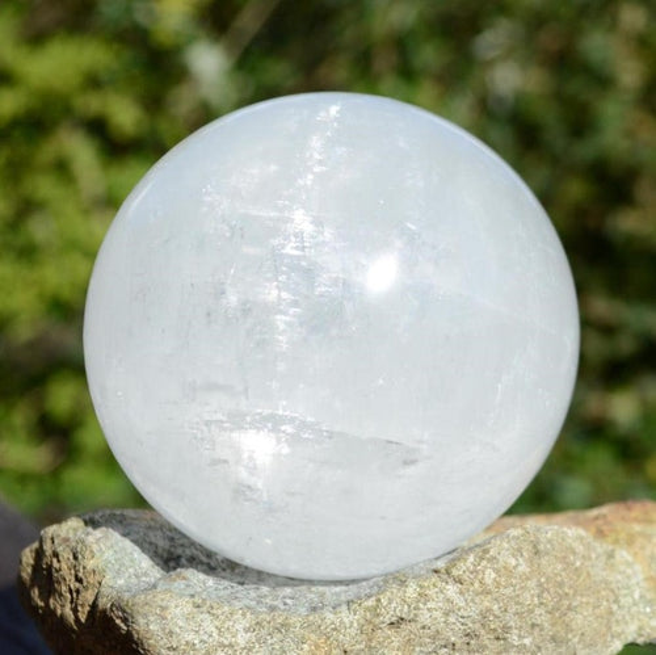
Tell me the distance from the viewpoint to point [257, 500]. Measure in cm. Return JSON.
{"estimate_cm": 39.2}
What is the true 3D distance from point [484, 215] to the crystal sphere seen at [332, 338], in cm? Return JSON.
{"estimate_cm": 4.4}
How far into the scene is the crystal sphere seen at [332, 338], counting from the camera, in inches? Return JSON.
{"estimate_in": 14.8}
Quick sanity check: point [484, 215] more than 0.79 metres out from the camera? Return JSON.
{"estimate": false}
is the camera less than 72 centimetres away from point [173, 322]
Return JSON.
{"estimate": true}
